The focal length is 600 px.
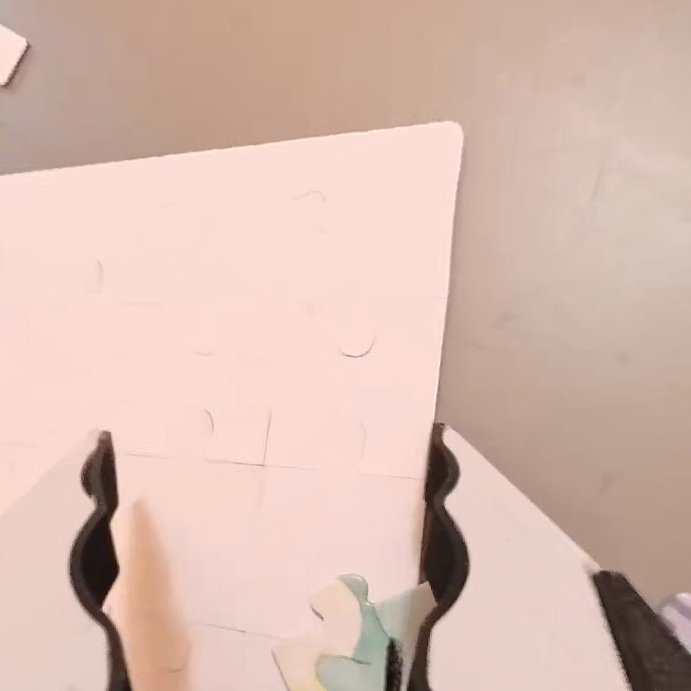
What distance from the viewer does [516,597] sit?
82 mm

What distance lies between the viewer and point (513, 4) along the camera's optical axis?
0.186 meters

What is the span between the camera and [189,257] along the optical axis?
0.190 metres

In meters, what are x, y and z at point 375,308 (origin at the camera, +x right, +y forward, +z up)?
(0.007, 0.170, 0.008)

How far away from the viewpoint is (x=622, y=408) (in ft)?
0.487

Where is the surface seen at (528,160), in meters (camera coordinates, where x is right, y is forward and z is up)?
(0.044, 0.172, 0.043)

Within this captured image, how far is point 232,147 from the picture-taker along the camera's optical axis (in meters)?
0.196

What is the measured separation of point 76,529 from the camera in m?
0.089

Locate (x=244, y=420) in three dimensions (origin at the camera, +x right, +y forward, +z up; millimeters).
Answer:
(-30, 170, -23)

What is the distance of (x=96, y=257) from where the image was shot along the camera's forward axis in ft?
0.651

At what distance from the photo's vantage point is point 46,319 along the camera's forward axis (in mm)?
197

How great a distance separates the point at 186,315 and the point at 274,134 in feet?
0.191

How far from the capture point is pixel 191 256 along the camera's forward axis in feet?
0.622
